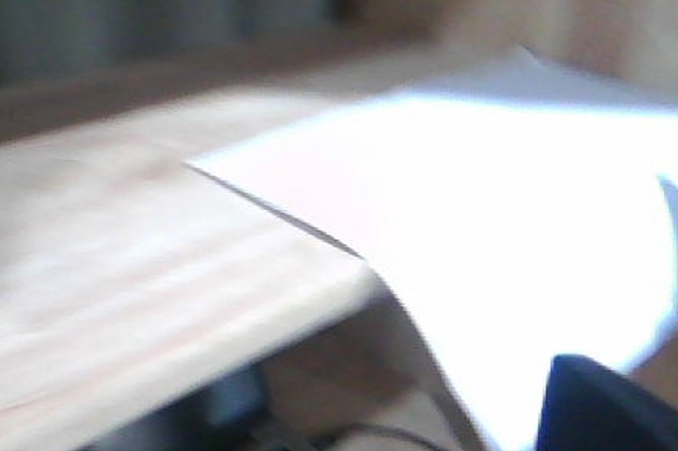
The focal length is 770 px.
gripper advance needed to reach the paper near (545, 210) (m) = 0.22
lateral gap from the jaws to the paper near (545, 210) (m; use signs: + is right) = 0.13
